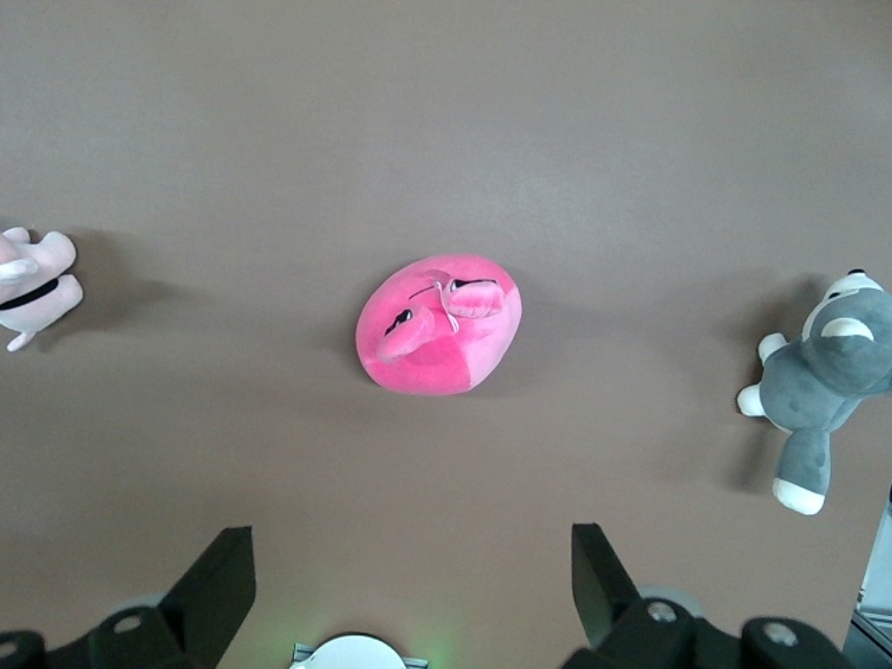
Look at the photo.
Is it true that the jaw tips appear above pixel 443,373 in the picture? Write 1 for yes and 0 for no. 0.
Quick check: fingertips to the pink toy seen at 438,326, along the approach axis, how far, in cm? To be level with the pink toy seen at 438,326, the gripper must still advance 36 centimetres.
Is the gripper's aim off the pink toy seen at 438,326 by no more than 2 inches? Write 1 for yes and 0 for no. 1
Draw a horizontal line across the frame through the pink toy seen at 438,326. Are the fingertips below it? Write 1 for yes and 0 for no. 1.
